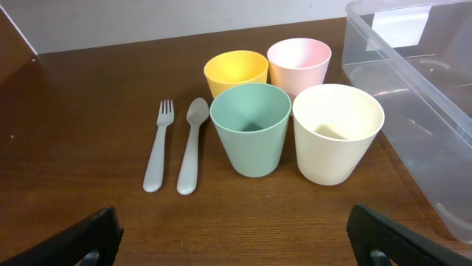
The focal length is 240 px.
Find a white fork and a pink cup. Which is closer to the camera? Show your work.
White fork: pixel (153, 176), depth ≈ 28.4 cm
Pink cup: pixel (299, 55), depth ≈ 32.1 cm
Depths: 28.4 < 32.1
Closer: white fork
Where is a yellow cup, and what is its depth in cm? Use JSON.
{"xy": [237, 67], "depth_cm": 32.0}
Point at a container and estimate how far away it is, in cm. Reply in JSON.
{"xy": [408, 88], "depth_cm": 22.3}
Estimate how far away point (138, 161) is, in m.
0.313
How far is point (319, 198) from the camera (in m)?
0.246
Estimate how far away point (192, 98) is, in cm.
39.6
